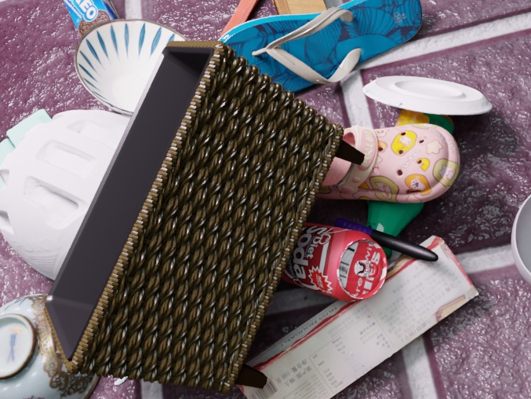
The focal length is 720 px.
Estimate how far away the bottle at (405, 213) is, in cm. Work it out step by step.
Edges: (429, 113), (387, 233)
True span ≈ 15.1 cm
Span in pixels = √((429 - 387)² + (233 - 113)²) = 127 px
Depth = focal length × true span / span in pixels = 720 × 15.1 / 127 = 85.6 cm
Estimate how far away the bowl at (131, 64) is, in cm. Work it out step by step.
Edges: (156, 23), (101, 102)
True span ≈ 13.3 cm
Span in pixels = √((156 - 101)² + (102 - 23)²) = 96 px
Depth = focal length × true span / span in pixels = 720 × 13.3 / 96 = 99.8 cm
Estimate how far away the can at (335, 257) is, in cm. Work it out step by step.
Edges: (294, 248), (385, 278)
True span ≈ 10.8 cm
Span in pixels = √((385 - 294)² + (278 - 248)²) = 96 px
Depth = focal length × true span / span in pixels = 720 × 10.8 / 96 = 81.0 cm
